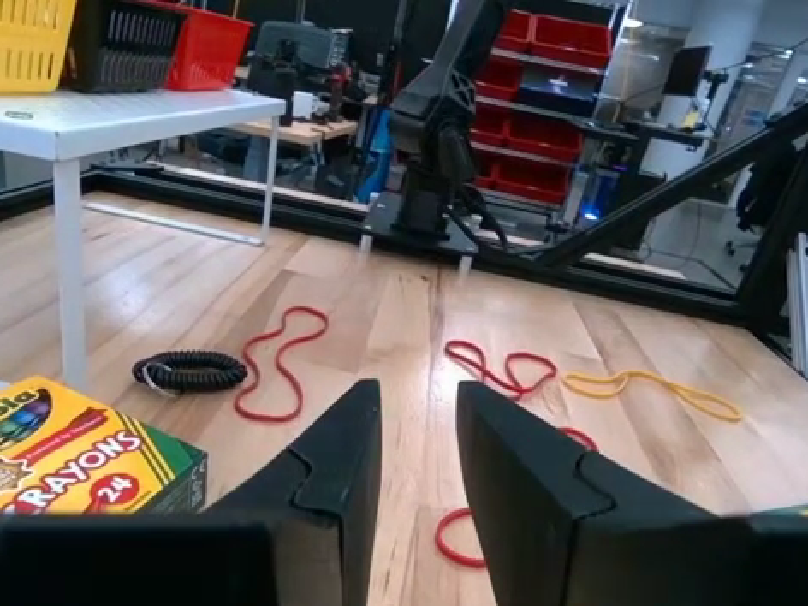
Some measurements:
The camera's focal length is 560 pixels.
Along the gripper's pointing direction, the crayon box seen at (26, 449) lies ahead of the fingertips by 8 centimetres.
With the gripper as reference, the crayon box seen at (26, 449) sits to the left.
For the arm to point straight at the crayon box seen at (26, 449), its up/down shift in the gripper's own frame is 6 centimetres down.
